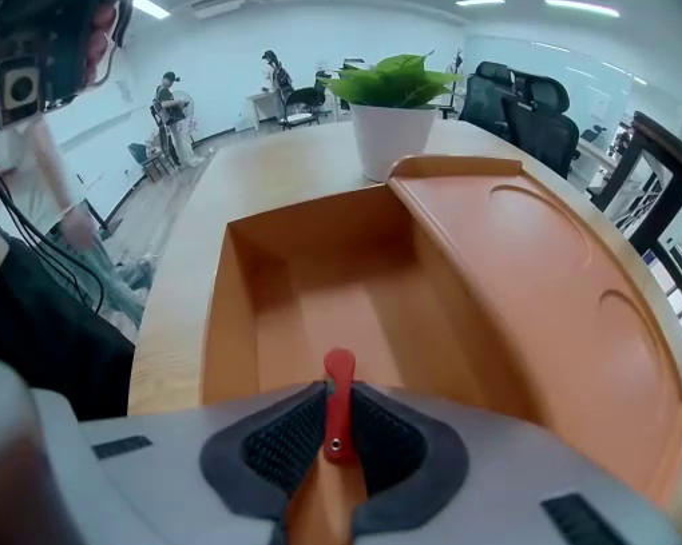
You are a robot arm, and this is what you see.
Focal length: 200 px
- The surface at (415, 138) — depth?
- 212 millimeters
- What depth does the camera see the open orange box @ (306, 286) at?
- 163 millimeters
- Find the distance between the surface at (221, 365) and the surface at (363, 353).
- 88 millimeters
